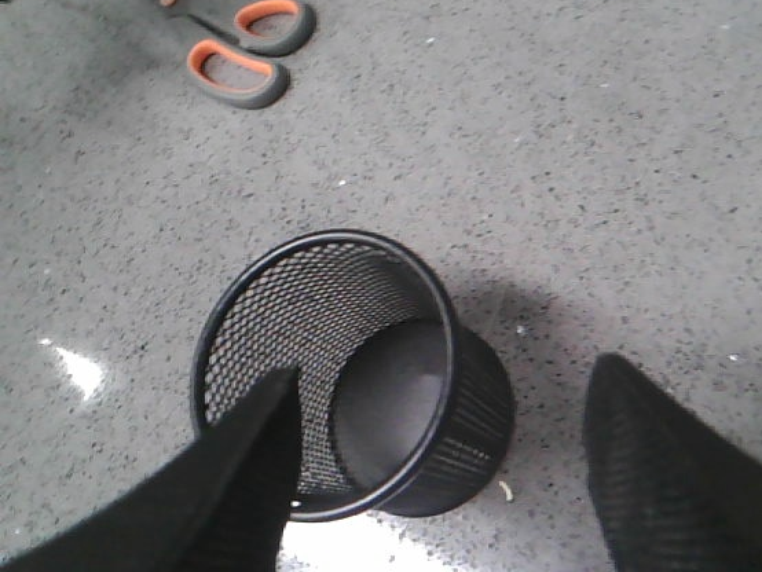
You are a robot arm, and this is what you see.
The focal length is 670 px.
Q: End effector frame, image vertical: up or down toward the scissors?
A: up
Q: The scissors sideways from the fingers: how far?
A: left by 0.124 m
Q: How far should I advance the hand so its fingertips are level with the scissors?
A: 0.334 m
